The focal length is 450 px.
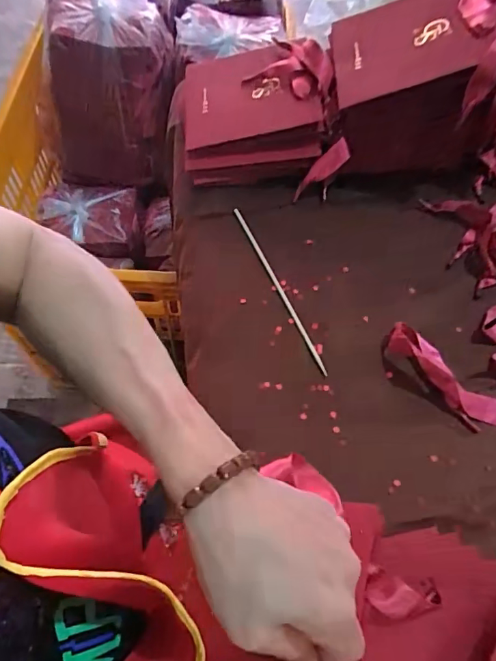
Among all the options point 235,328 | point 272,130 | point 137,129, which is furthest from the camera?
point 137,129

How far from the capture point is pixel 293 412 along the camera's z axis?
0.372 m

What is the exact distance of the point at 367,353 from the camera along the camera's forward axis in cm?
40.4

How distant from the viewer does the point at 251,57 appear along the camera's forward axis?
0.515m

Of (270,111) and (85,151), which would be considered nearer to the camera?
(270,111)

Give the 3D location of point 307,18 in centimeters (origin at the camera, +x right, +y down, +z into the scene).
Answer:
(9.4, -50.0, 76.5)

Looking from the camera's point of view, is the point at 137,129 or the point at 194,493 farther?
the point at 137,129

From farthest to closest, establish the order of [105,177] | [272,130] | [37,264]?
[105,177] > [272,130] > [37,264]

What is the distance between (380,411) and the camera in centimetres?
38.2

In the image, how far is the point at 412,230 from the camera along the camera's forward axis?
47.0cm

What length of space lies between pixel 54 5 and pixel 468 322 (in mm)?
748

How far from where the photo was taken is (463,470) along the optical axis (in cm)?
35.8

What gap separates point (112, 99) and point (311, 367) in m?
0.596

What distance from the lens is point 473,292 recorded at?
44.3 cm

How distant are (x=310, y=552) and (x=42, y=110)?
899 mm

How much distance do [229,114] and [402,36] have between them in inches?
7.02

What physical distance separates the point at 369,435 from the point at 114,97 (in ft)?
2.181

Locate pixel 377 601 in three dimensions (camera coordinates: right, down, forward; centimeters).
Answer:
(7.1, 15.0, 24.3)

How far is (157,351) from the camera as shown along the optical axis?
24.8 centimetres

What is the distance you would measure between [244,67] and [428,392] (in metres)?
0.390

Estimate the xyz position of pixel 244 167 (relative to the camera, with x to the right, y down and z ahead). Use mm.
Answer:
(-5, -166, 475)

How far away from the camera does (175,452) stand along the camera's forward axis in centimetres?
20.6
